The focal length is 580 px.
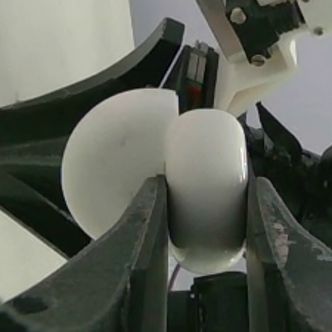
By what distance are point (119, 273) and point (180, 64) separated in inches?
6.92

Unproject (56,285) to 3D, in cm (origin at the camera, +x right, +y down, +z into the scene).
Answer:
(-1.5, 1.6, 8.4)

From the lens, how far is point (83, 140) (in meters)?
0.15

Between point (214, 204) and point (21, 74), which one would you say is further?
point (21, 74)

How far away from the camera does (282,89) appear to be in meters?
0.85

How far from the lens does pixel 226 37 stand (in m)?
0.20

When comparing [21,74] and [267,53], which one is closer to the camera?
[267,53]

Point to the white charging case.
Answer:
(209, 154)

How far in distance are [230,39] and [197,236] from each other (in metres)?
0.10

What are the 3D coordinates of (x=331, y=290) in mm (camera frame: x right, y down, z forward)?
(22, 17, 78)

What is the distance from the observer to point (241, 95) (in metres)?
0.23

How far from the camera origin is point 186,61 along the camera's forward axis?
0.25m

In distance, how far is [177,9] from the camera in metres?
0.83

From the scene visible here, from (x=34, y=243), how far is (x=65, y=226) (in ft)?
0.39

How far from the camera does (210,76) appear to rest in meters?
0.25

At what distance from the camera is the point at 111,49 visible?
0.65 m

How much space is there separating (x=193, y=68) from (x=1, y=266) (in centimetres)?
17.4
